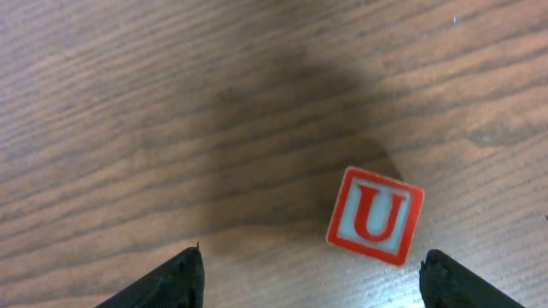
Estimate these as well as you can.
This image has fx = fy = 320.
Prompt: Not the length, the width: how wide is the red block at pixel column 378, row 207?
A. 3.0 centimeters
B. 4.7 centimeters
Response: A

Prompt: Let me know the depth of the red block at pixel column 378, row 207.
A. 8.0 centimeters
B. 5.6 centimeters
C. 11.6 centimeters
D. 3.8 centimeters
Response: C

